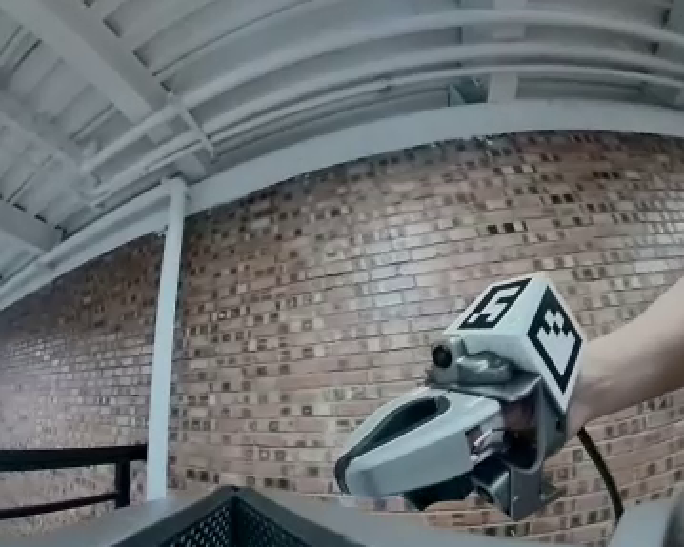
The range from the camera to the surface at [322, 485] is 0.9 m.
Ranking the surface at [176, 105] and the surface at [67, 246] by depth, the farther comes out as the surface at [67, 246].
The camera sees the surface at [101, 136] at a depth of 1.6 m.
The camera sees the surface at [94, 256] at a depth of 1.8 m.
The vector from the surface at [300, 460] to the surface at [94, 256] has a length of 2.2 m.
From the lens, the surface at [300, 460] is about 1.0 m away.
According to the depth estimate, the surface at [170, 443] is 1.1 m from the camera.
